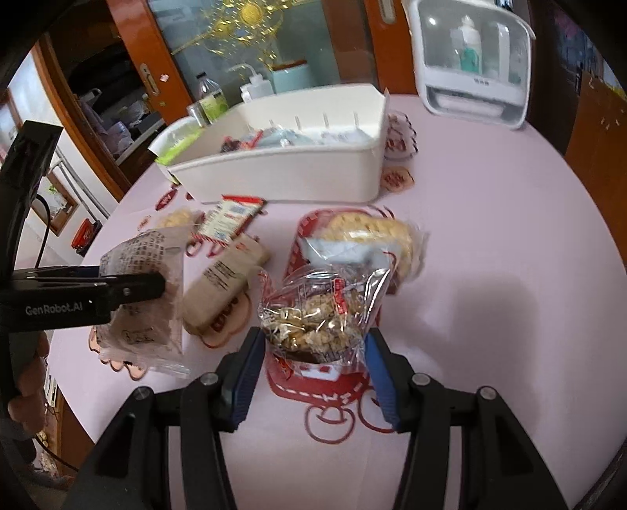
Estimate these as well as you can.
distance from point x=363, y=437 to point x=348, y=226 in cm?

18.5 centimeters.

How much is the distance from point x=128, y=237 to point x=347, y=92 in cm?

51.7 centimeters.

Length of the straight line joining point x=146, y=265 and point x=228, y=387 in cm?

12.5 centimeters.

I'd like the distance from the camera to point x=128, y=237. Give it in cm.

39.0 centimeters.

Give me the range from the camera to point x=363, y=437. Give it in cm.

14.7 centimeters.

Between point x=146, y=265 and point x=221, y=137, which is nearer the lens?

Point x=146, y=265.

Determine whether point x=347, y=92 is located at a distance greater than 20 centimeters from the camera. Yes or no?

Yes.

